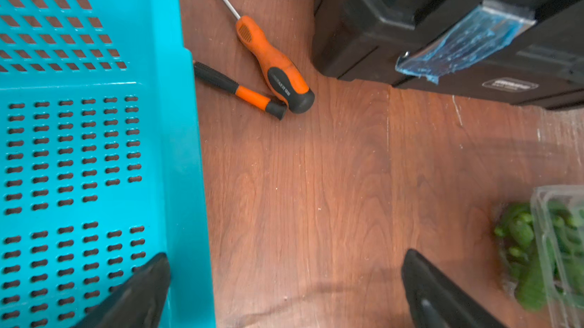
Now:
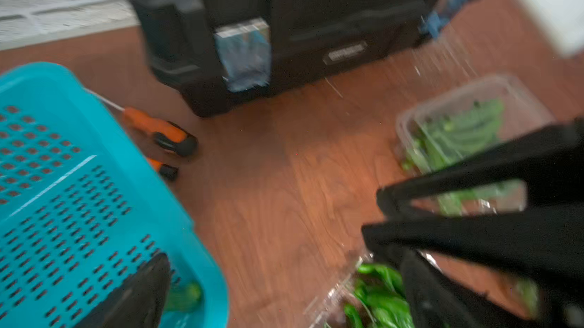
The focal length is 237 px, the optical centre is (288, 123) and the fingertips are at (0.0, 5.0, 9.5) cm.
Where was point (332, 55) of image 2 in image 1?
[500, 80]
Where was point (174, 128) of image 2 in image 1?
[297, 73]
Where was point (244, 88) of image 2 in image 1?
[408, 74]
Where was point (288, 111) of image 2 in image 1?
[406, 112]
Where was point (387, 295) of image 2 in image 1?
out of view
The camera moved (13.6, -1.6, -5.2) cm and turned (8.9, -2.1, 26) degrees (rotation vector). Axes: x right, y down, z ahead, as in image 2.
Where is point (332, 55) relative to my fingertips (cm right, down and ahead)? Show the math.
In image 1: (500, 80)
Lens distortion: small
Without the rotation = (500, 80) rotated by (-8.9, 2.1, -26) degrees = (473, 27)
Disparity in x = 473 - 332 = 141 px
Pixels from centre = 473 - 288 = 185 px
Depth = (focal length * move right - pixels from centre * move ahead) / disparity = (237 * 13.6 - 185 * (-5.2)) / 141 = (3223.2 - (-962)) / 141 = 4185.2 / 141 = 29.7 cm
Right of the camera ~ 5.4 cm
Down from the camera ~ -8.0 cm
Offset = (right, down, depth) - fingertips = (5.4, -8.0, 29.7) - (0.0, 5.0, 9.5) = (5.4, -13.0, 20.2) cm
Would closing now pinch that exact spot? no
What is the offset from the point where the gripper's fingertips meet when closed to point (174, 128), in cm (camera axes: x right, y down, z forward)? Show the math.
In image 1: (297, 73)
Lens distortion: small
Without the rotation = (297, 73) rotated by (-8.9, 2.1, -26) degrees = (291, 108)
Disparity in x = 291 - 174 = 117 px
Pixels from centre = 291 - 288 = 3 px
Depth = (focal length * move right - pixels from centre * move ahead) / disparity = (237 * 13.6 - 3 * (-5.2)) / 117 = (3223.2 - (-15.6)) / 117 = 3238.8 / 117 = 27.7 cm
Right of the camera = (x - centre x) * depth / focal length = (174 - 288) * 27.7 / 237 = -13.3 cm
Down from the camera = (y - centre y) * depth / focal length = (128 - 123) * 27.7 / 237 = 0.6 cm
Offset = (right, down, depth) - fingertips = (-13.3, 0.6, 27.7) - (0.0, 5.0, 9.5) = (-13.3, -4.4, 18.2) cm
Would closing now pinch that exact spot? no
